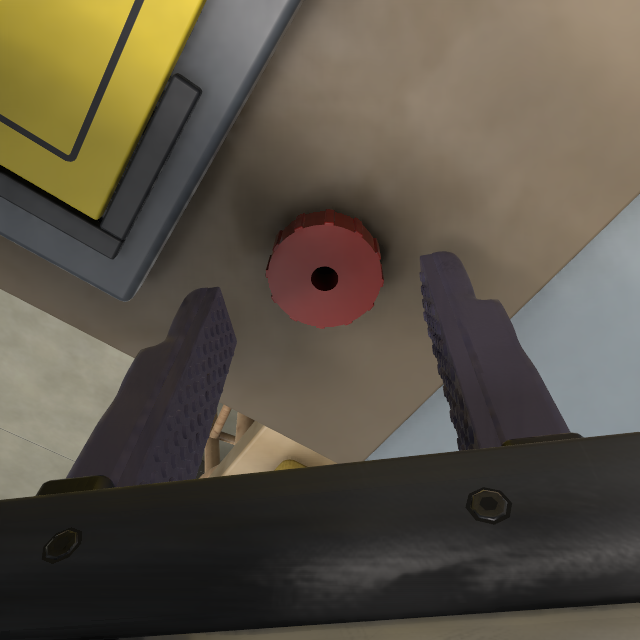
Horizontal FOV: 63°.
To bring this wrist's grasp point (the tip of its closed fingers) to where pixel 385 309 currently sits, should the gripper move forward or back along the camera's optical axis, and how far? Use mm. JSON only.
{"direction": "forward", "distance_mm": 38}

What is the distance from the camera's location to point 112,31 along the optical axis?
12.8 cm

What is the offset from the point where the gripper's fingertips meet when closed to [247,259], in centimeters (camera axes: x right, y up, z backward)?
(-2.6, 1.5, -2.9)

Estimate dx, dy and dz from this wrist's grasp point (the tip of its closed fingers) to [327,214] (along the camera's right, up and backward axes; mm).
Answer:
(1, 27, -9)

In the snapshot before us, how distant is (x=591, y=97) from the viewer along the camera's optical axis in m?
0.152

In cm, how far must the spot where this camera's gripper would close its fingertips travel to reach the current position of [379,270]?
2.3

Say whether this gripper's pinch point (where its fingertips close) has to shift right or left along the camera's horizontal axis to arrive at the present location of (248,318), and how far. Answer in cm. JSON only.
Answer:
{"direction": "left", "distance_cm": 2.8}

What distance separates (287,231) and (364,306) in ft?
0.113

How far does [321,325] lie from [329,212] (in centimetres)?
3.7

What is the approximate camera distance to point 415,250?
0.584 ft

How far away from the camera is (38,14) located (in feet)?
0.417

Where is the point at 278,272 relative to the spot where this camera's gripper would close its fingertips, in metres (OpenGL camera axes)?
(-0.014, 0.009, -0.013)

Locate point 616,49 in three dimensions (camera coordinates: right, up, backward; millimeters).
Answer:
(82, 75, -145)

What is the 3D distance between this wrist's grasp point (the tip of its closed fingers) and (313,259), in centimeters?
1.7

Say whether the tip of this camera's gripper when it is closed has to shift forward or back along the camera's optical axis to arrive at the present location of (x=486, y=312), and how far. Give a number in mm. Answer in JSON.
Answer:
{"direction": "back", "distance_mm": 41}

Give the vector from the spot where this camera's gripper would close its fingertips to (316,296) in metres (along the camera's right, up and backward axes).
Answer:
(-0.002, 0.002, -0.016)

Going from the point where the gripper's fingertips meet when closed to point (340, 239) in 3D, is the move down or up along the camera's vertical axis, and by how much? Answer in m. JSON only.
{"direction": "up", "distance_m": 0.019}

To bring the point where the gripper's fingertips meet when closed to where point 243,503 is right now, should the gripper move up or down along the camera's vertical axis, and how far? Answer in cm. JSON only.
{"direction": "down", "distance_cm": 2.8}

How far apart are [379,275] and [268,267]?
0.035 meters

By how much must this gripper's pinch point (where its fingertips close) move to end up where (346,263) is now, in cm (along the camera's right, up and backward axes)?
(0.7, 1.2, -1.0)
